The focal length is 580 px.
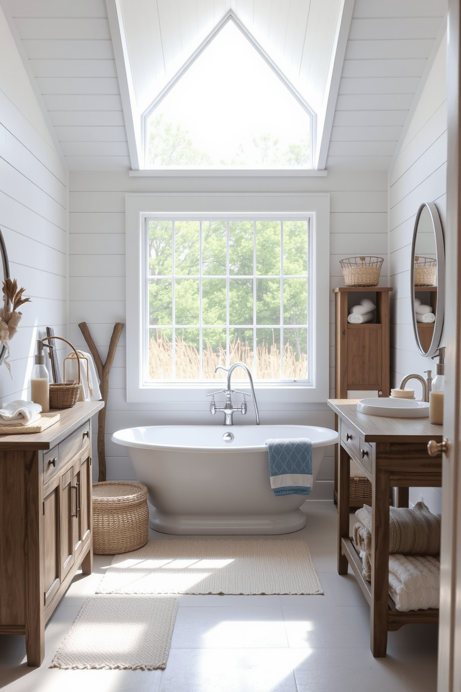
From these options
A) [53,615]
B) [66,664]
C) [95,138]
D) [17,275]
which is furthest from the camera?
[95,138]

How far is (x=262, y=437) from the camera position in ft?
13.9

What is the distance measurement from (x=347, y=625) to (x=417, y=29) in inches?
123

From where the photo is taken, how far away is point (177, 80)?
429 centimetres

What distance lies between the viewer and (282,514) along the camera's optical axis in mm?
3760

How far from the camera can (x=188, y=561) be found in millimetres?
3270

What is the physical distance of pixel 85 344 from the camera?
14.4 feet

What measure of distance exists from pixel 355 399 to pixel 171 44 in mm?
2654

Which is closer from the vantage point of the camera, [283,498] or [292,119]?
[283,498]

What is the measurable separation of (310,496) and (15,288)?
271 centimetres

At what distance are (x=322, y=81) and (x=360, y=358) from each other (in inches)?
75.2

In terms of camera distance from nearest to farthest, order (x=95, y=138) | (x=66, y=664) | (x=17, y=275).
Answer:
(x=66, y=664) → (x=17, y=275) → (x=95, y=138)

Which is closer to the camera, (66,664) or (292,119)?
(66,664)

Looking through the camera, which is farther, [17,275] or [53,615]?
[17,275]

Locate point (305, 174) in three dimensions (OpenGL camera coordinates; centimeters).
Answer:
(56, 128, -434)

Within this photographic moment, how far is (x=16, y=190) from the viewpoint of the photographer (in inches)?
126

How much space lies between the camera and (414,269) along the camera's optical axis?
11.8 feet

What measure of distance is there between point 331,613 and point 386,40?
3099 millimetres

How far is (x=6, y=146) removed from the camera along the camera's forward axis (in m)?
3.04

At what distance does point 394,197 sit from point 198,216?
1.46 metres

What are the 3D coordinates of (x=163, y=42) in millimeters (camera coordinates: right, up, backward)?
(-445, 2010, -3877)

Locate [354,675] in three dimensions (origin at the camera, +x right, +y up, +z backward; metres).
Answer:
(0.46, -1.22, -2.16)

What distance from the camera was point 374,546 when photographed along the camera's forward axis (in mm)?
2273
